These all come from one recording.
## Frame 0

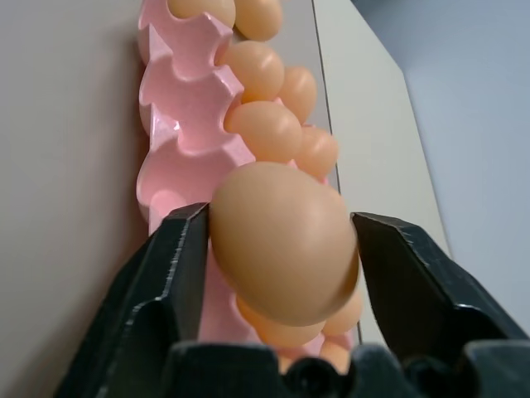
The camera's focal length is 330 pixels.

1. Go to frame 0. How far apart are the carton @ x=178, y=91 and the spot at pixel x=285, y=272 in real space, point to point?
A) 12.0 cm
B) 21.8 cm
A
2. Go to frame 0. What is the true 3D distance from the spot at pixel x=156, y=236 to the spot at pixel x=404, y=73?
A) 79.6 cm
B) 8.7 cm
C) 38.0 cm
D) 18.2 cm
A
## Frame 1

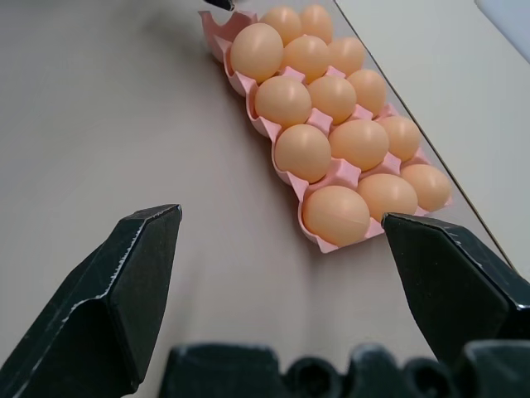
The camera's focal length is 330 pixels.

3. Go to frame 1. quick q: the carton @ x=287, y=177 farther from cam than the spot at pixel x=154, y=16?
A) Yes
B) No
B
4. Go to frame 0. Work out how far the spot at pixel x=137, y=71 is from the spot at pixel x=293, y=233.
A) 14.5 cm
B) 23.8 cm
A
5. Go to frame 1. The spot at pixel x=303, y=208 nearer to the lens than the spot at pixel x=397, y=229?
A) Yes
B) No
B
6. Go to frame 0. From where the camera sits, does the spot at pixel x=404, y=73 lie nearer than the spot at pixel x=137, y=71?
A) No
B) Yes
A
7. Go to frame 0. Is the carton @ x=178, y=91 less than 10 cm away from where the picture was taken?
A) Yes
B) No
B
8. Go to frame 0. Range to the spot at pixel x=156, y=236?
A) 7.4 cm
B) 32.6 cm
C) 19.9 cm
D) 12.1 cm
A
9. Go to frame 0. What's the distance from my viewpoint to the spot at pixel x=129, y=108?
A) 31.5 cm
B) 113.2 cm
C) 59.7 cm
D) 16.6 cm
D
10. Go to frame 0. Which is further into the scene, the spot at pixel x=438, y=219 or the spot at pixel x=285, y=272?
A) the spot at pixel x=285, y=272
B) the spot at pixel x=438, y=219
B
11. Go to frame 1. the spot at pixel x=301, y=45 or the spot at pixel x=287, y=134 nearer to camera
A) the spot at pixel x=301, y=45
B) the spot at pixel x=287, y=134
B
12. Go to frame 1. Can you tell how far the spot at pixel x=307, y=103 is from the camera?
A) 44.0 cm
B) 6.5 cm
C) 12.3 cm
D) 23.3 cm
D
